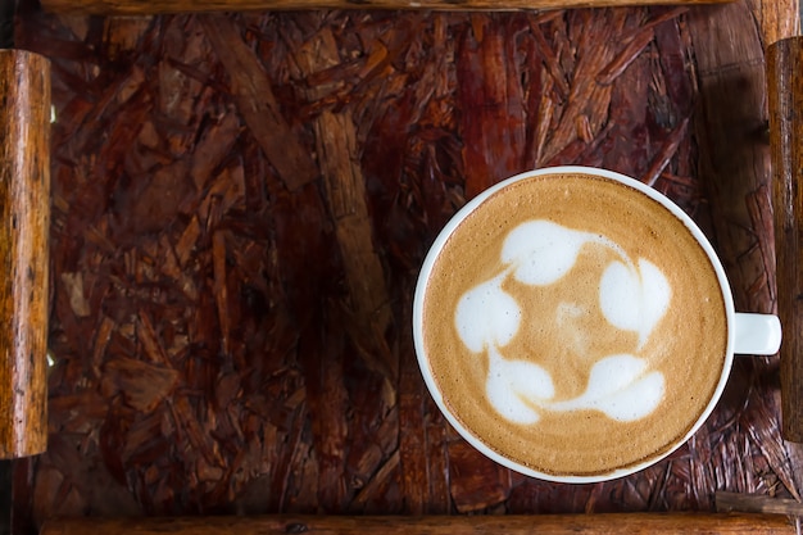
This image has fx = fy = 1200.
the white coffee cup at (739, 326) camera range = 0.390 m
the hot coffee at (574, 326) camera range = 0.381 m
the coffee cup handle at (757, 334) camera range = 0.388 m
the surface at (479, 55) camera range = 0.439 m
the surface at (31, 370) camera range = 0.403 m
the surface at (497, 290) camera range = 0.381 m
